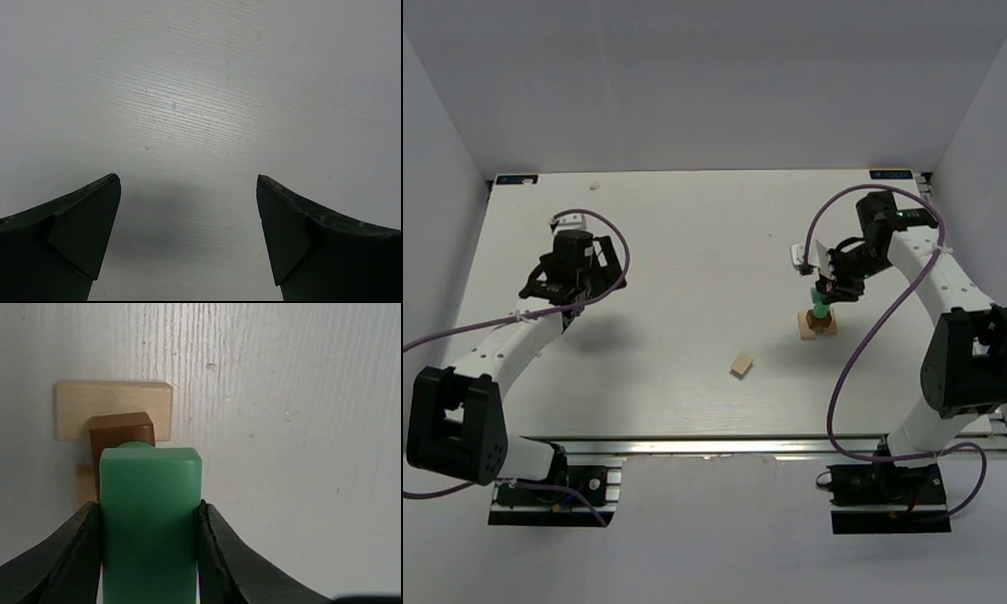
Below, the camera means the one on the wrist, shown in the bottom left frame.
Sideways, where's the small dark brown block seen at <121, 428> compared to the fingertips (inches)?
0.6 inches left
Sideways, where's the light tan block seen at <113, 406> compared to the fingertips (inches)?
0.9 inches left
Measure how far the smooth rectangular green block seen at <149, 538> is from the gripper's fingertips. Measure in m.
Around 0.013 metres
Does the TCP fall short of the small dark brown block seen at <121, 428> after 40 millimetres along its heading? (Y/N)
Y
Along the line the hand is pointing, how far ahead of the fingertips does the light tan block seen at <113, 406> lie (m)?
Around 0.089 metres
